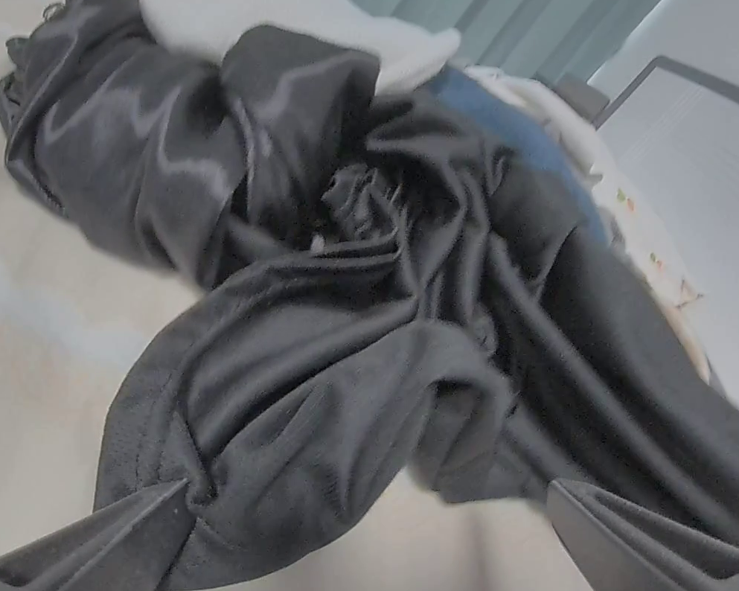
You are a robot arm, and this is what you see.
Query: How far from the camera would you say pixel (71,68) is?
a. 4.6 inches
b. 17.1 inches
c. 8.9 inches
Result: a
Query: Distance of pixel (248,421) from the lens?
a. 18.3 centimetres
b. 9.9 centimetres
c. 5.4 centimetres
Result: b
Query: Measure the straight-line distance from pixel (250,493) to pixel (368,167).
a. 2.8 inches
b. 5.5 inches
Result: b
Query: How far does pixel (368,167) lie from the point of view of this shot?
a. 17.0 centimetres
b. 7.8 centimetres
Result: a
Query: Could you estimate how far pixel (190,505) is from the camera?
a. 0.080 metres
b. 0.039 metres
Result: a
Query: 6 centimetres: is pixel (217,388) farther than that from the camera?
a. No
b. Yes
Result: b
